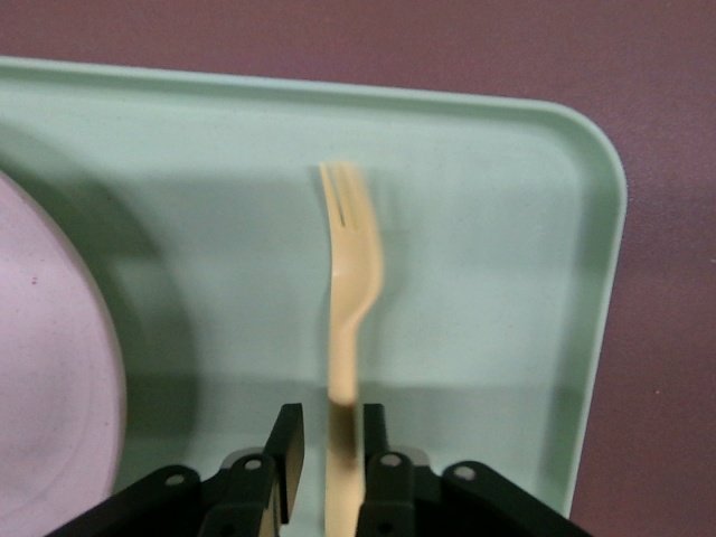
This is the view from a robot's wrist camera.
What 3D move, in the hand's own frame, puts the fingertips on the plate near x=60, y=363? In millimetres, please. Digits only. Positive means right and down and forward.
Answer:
(-107, -22, 9)
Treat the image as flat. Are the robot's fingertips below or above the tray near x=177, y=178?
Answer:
below
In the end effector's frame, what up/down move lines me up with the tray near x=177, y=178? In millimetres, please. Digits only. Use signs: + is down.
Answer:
-93
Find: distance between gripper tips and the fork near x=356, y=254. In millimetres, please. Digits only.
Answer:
67
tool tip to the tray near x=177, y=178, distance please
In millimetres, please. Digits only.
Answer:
109
